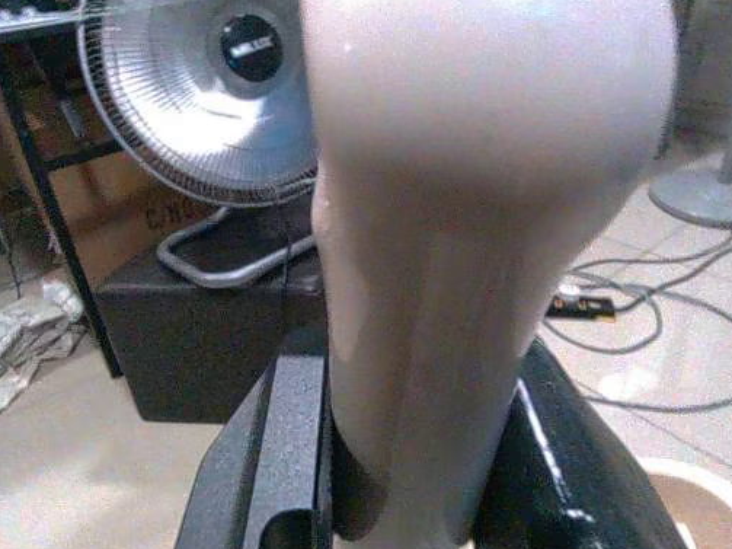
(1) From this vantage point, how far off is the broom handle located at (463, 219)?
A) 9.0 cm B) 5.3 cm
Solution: B
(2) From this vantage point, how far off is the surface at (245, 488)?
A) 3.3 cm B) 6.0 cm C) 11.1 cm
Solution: B
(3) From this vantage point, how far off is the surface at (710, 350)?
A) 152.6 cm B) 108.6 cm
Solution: B
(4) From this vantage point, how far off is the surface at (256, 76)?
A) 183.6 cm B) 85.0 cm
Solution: B
